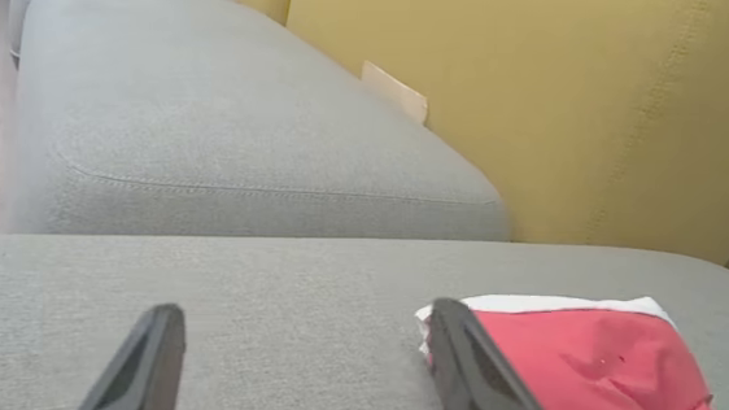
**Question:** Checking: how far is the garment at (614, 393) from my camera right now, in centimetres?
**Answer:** 28.0 cm

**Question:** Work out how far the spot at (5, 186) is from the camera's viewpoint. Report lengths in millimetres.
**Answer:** 1164 mm

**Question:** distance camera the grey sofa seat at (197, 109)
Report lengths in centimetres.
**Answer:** 70.4 cm

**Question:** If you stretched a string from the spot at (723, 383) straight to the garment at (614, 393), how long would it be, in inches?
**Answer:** 6.9 in

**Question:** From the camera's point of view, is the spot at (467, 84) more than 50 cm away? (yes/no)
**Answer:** yes

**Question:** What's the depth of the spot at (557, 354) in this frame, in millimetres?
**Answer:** 298 mm

